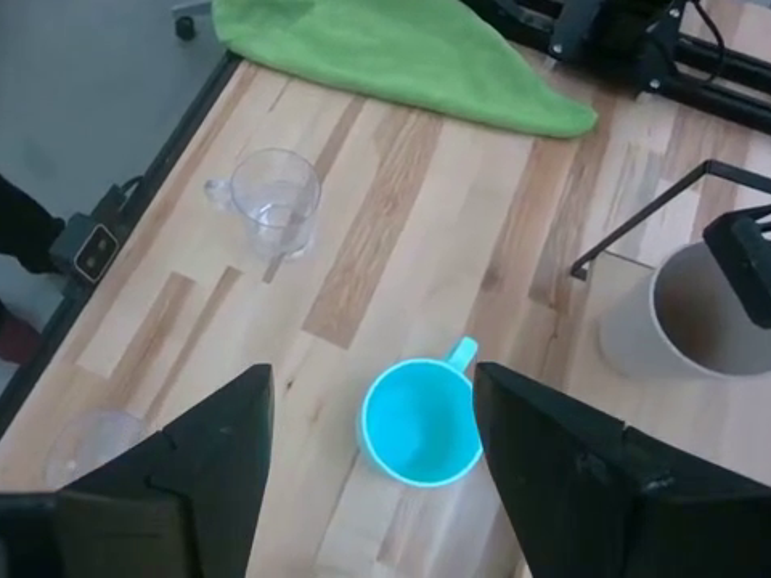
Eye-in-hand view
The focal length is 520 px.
**To place a cup beside the white mug at <702, 321> on the side away from the handle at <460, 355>, should it go right or left of the white mug at <702, 321> in the image?**
right

**Scanning the photo from the right edge inward, does the white mug at <702, 321> show up later than the handle?**
no

**Suppose the image is mirrored top-to-bottom; is the blue mug at <416, 423> then positioned higher in it than the white mug at <702, 321>?**
yes

